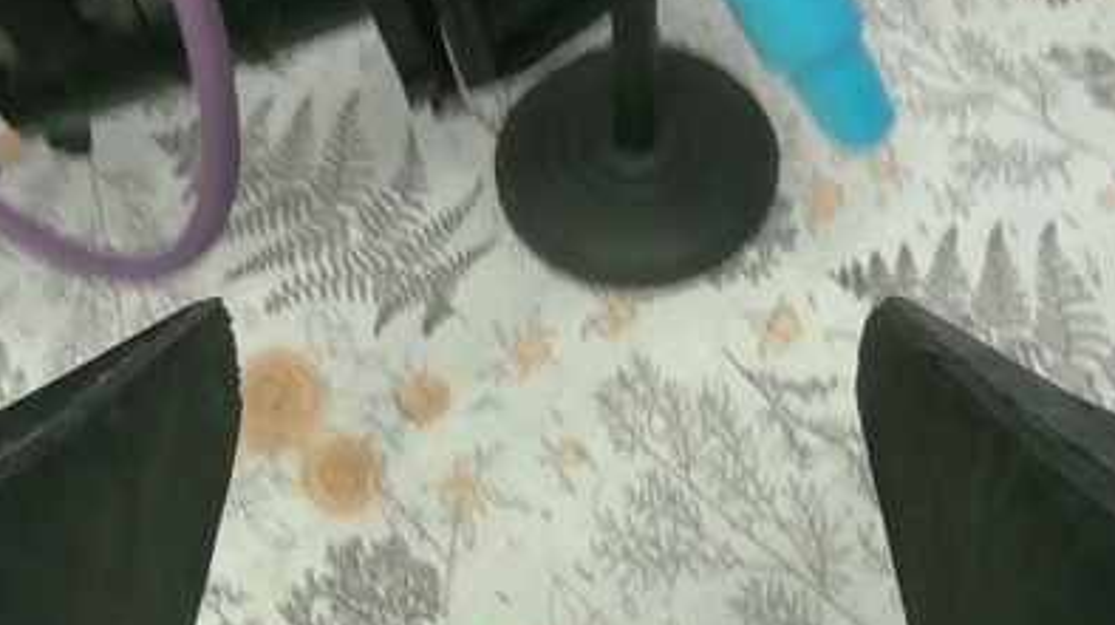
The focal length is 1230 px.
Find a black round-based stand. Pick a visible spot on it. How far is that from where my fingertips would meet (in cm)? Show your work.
Where the fingertips would meet: pixel (545, 326), depth ≈ 14.9 cm
Black round-based stand: pixel (635, 139), depth ≈ 46.9 cm
Forward = object depth − fingertip depth = 46.9 − 14.9 = 32.0 cm
Right of the fingertips ≈ 3.3 cm
Down from the fingertips ≈ -3.2 cm
Distance = √(forward² + right² + down²) = √(32.0² + 3.3² + (-3.2)²) = 32.3 cm
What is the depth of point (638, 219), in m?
0.464
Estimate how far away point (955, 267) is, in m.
0.463
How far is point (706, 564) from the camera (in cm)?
41.2
